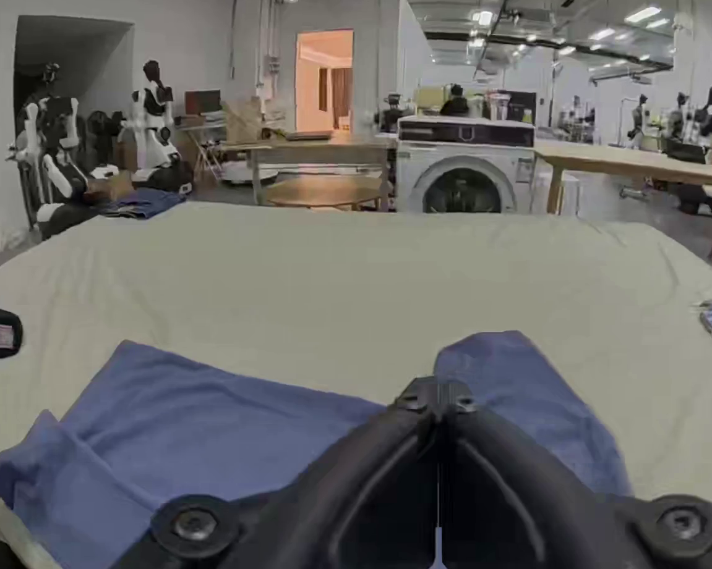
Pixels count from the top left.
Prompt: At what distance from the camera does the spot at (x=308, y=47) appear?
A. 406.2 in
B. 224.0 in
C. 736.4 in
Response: B

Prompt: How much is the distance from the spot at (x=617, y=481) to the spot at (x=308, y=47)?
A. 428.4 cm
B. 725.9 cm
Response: B

